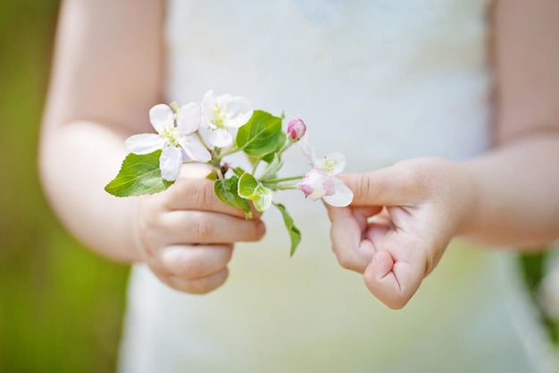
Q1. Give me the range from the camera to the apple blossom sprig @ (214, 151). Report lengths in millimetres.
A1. 455 millimetres from the camera.

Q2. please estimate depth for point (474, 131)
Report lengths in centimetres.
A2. About 62.2 centimetres from the camera.

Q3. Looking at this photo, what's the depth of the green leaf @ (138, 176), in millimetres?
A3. Roughly 435 millimetres from the viewpoint.

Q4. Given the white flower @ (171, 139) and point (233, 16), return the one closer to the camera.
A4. The white flower @ (171, 139) sits closer.

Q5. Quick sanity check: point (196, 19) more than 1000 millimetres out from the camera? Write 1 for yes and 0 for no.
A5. 0

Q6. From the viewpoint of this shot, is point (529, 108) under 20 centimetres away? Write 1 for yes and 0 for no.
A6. 0

